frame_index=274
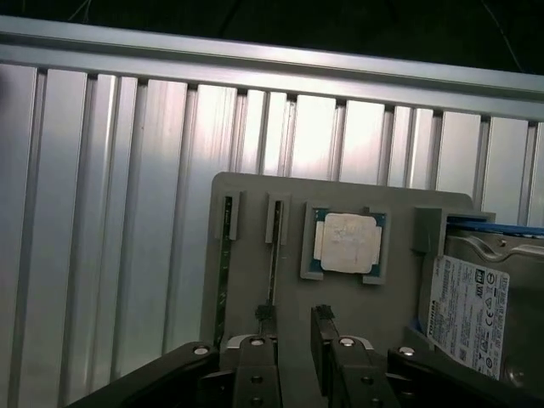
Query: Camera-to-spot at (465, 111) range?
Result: 27.1 cm.
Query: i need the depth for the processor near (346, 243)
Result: 24.7 cm.
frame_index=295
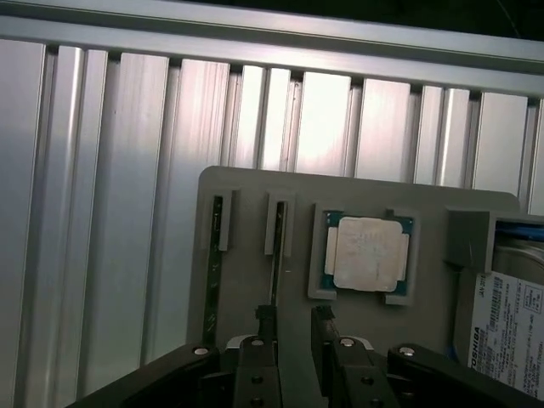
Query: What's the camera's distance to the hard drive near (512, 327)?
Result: 15.9 cm.
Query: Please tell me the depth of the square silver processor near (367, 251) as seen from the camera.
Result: 19.8 cm.
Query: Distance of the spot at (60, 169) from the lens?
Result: 21.4 cm.
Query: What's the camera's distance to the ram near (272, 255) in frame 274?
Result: 24.8 cm.
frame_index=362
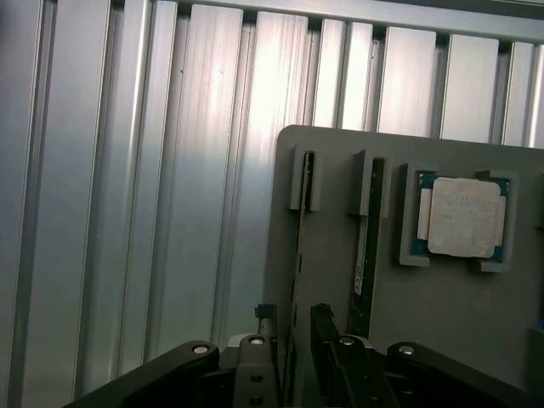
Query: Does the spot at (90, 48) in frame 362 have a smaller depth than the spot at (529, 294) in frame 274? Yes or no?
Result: No.
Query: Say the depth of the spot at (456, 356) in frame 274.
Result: 20.1 cm.
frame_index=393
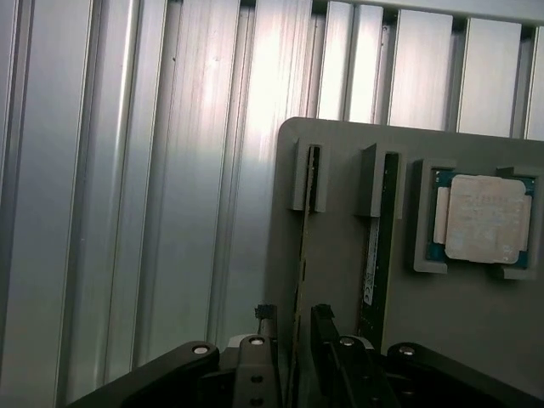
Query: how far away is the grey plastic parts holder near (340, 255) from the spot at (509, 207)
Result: 8.7 cm.
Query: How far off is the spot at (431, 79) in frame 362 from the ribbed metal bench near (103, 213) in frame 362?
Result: 21.6 cm.
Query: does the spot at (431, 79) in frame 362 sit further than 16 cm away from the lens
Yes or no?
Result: Yes.
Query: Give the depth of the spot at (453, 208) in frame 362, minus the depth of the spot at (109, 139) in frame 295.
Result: -3.2 cm.
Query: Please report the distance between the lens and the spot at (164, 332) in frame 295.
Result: 21.4 cm.
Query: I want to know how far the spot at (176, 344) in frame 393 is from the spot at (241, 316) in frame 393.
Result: 3.9 cm.
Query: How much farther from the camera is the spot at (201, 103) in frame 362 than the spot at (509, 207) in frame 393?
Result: 3.5 cm.
